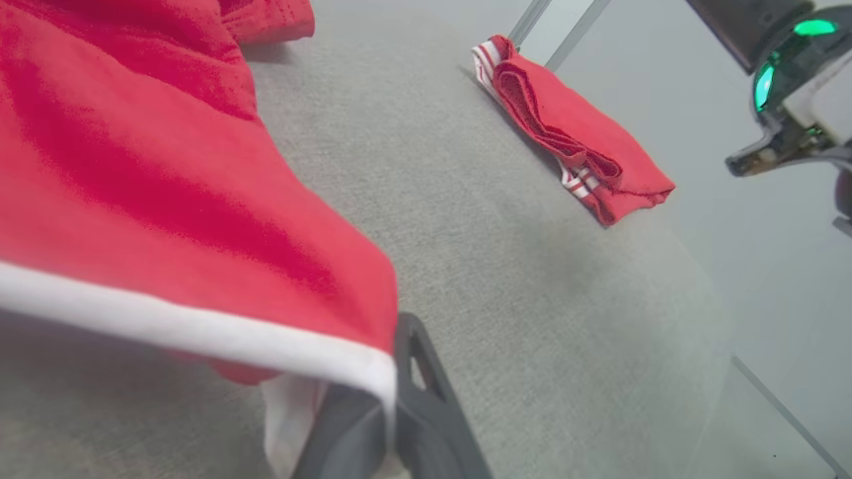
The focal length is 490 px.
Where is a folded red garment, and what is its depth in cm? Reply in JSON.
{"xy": [580, 146], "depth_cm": 34.0}
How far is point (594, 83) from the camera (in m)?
1.13
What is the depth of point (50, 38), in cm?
14.3
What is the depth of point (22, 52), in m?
0.14
